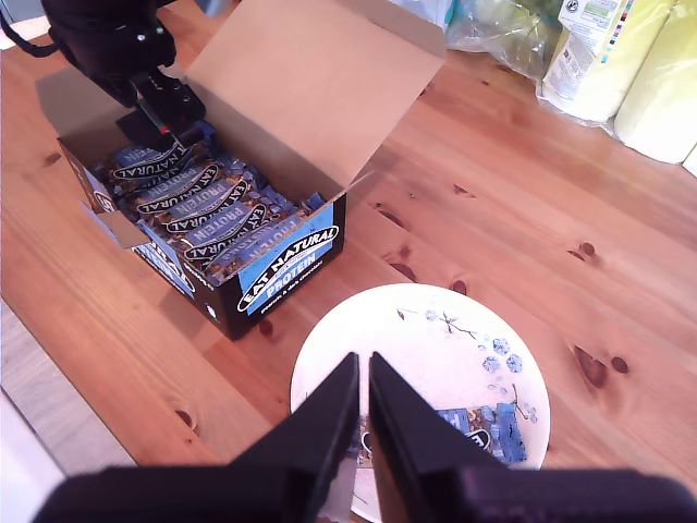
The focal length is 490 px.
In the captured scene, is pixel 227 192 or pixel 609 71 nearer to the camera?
pixel 227 192

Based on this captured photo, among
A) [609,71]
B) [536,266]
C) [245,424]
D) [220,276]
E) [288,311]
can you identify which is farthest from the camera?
[609,71]

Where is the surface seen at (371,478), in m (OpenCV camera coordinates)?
(0.011, 0.154, 0.355)

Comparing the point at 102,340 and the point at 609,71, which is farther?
the point at 609,71

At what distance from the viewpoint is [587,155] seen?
23.66 inches

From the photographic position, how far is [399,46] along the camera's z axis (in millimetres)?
438

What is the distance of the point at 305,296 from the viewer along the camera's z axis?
18.11 inches

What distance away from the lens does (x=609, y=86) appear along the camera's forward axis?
1.928 feet

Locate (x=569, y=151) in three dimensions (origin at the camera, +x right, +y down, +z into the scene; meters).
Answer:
(0.260, -0.137, 0.603)

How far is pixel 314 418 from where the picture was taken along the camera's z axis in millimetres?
93

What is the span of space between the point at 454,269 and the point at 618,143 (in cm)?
30.7

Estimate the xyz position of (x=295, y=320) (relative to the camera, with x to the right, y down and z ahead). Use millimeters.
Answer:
(-54, 51, 444)

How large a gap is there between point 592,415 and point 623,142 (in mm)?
374

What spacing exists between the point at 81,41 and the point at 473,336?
1.168 ft

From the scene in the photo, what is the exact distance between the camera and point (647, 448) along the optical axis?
39.0cm

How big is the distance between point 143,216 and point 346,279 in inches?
8.20

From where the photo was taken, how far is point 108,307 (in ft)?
1.454

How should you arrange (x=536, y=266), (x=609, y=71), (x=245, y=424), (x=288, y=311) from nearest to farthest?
1. (x=245, y=424)
2. (x=288, y=311)
3. (x=536, y=266)
4. (x=609, y=71)

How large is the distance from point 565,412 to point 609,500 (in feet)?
1.287

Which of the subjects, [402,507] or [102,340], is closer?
[402,507]

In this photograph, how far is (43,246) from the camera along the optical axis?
0.481m

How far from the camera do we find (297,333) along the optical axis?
0.436 metres

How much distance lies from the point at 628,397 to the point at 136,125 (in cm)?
44.5
